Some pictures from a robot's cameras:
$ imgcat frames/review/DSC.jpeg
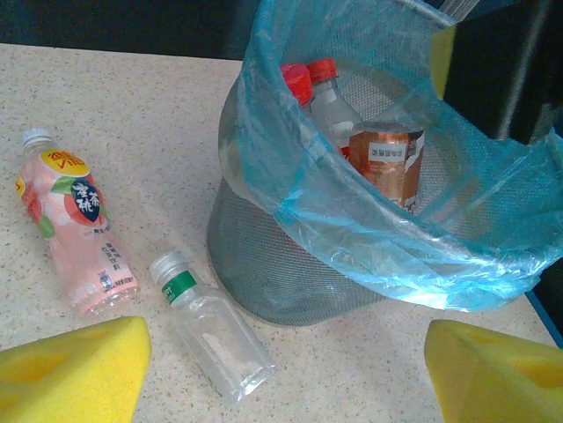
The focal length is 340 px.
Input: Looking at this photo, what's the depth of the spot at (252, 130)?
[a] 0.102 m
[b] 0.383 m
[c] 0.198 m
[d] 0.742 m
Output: c
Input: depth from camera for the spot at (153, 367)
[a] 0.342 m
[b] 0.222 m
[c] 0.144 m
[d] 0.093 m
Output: a
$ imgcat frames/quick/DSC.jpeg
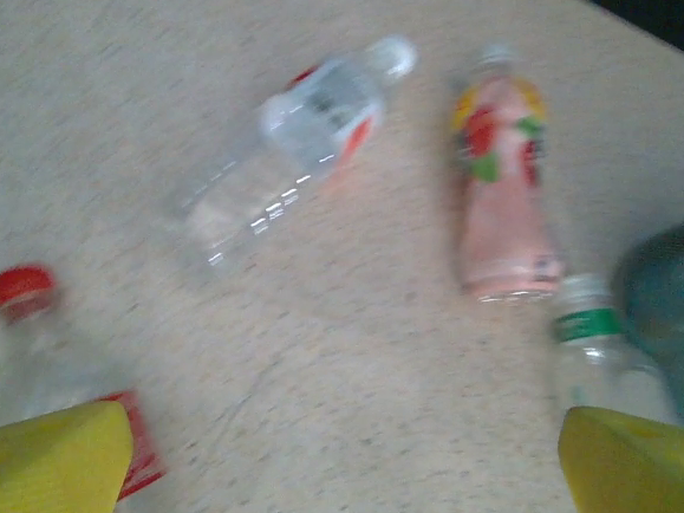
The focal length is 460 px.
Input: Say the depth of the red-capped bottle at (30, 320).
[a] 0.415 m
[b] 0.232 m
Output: b
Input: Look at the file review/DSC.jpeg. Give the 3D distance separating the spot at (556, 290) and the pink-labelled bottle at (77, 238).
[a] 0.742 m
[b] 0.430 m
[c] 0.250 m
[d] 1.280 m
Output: a
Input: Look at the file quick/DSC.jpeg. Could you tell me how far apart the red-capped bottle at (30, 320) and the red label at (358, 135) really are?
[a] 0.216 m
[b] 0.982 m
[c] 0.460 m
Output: a
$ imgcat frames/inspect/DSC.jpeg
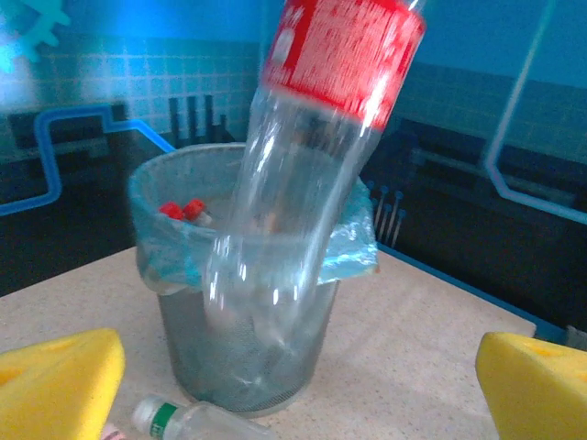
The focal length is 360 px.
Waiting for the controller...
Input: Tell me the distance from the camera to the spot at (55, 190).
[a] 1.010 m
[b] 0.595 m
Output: b
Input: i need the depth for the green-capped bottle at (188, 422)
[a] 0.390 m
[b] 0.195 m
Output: a
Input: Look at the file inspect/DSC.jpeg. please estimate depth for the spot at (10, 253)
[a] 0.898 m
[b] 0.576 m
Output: b
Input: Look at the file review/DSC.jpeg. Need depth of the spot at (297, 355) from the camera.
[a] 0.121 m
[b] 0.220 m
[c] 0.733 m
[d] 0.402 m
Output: d
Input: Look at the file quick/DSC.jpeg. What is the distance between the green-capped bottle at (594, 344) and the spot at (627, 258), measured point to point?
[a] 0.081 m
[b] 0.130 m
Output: b
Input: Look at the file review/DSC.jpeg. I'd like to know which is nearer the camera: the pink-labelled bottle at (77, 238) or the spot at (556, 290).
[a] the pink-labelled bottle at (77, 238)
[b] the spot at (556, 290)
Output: a
